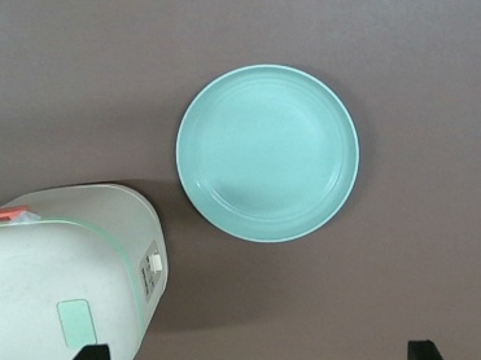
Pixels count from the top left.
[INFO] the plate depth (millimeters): 568
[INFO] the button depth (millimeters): 415
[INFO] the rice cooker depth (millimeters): 408
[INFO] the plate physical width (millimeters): 201
